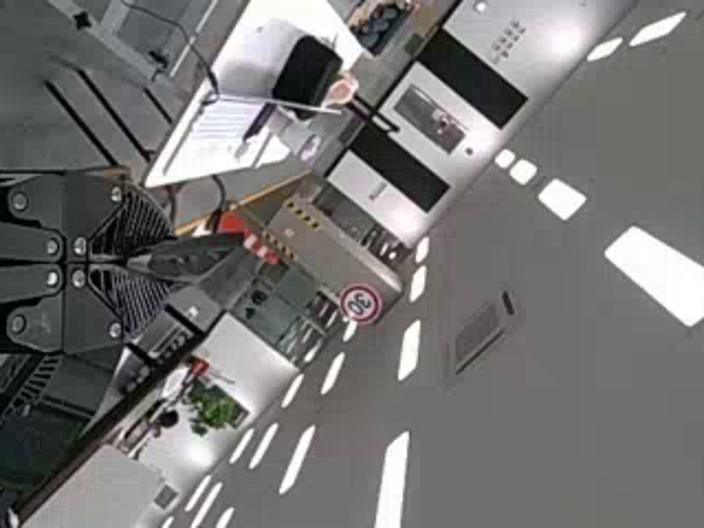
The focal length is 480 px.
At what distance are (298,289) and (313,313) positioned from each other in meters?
0.702

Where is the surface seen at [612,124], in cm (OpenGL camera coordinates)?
(293.4, 158.1, -551.6)

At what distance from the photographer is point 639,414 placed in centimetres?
231.4

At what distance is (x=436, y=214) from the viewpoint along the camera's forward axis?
1015.1cm

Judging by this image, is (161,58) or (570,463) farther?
(570,463)

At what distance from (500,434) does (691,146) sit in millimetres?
2609

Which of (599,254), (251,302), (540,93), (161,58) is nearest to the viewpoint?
(161,58)

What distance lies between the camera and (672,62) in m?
5.294

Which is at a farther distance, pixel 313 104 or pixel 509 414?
pixel 509 414

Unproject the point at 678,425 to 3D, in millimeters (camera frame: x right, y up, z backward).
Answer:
(1387, -690, -2098)

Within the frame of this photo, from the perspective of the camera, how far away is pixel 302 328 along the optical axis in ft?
38.005

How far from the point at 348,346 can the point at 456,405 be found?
17.143ft

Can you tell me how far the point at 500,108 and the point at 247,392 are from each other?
835.3 cm

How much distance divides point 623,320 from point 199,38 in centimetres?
283.0

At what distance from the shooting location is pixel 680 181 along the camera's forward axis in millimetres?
3484

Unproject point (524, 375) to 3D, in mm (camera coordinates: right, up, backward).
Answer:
(1194, -774, -3378)

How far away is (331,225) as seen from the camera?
27.782ft

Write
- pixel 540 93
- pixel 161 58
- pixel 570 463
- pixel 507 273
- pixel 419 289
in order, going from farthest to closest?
pixel 540 93
pixel 419 289
pixel 507 273
pixel 570 463
pixel 161 58

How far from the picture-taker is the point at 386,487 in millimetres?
3916

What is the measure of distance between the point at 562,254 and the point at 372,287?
4540 mm

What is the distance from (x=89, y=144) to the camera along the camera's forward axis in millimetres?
2086

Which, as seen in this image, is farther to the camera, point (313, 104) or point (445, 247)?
point (445, 247)

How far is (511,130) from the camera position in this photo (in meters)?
9.573
